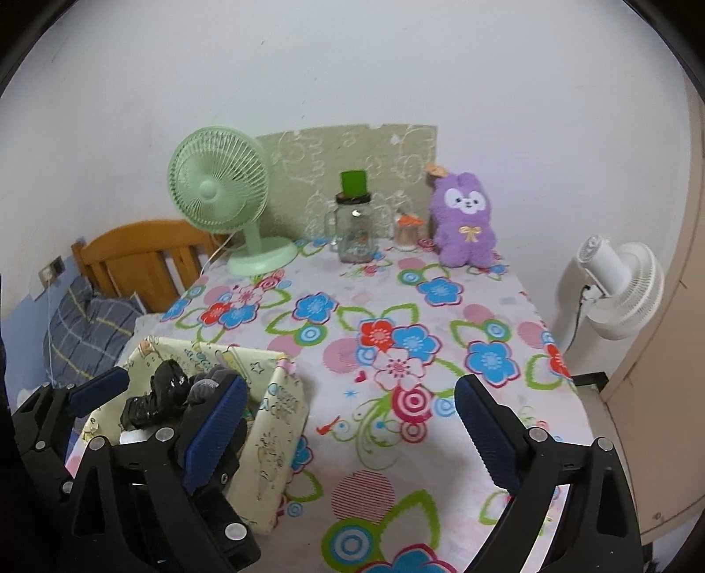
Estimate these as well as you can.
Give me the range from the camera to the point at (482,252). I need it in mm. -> 502
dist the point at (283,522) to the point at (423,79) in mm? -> 767
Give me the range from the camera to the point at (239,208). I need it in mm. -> 447
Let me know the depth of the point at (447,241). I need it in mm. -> 519
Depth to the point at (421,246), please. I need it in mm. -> 616
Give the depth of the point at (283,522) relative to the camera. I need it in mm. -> 185
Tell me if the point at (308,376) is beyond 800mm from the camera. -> no
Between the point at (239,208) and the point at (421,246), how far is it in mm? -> 408
